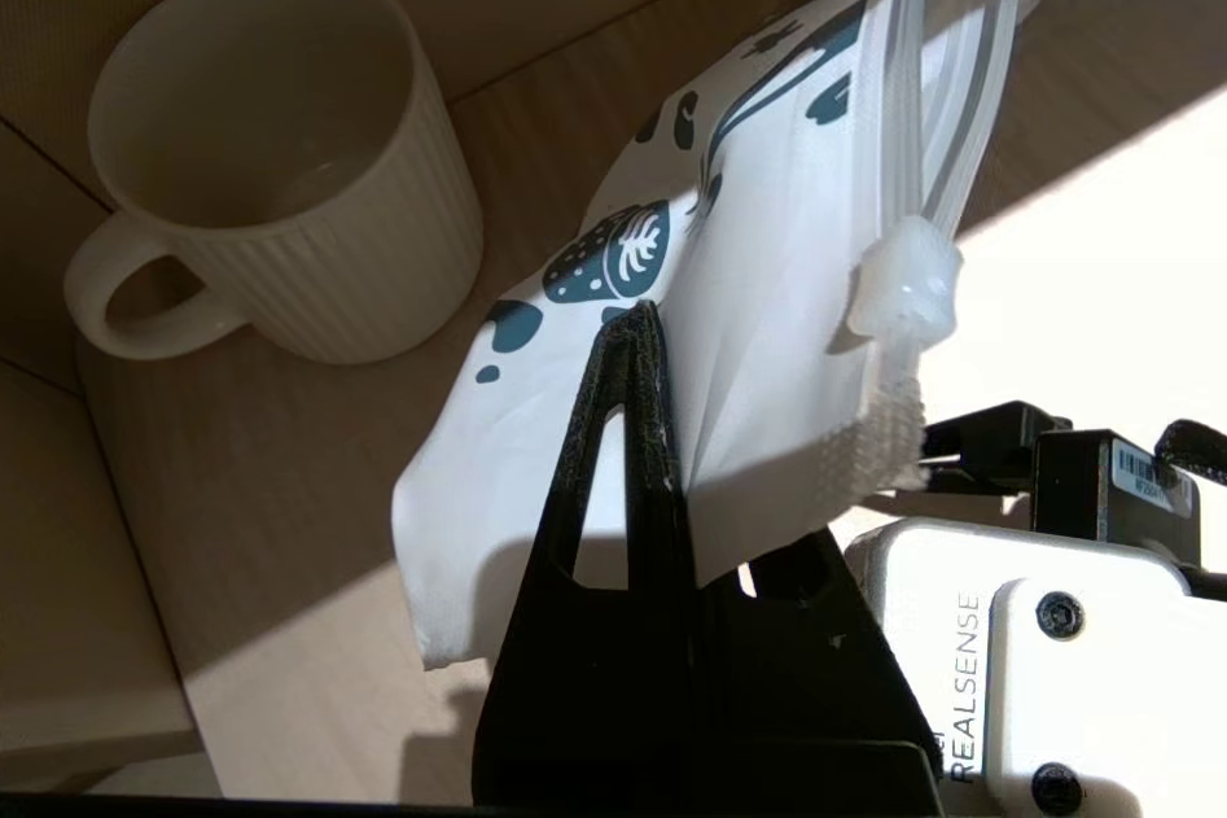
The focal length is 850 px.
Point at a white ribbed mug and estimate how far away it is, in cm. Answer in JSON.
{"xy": [279, 161], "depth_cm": 28.9}
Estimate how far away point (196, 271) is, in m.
0.237
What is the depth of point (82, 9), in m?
0.231
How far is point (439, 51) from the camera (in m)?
0.313
